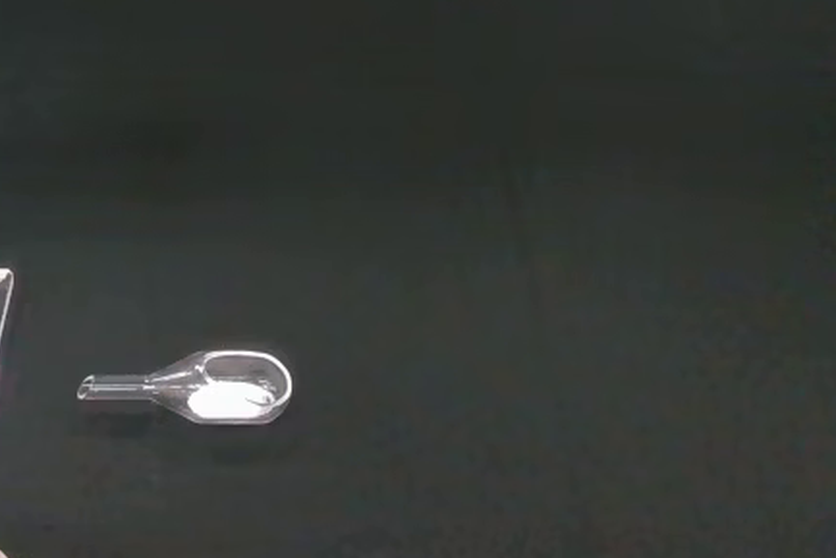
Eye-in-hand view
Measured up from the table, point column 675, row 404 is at 0.000 m.
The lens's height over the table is 0.497 m.
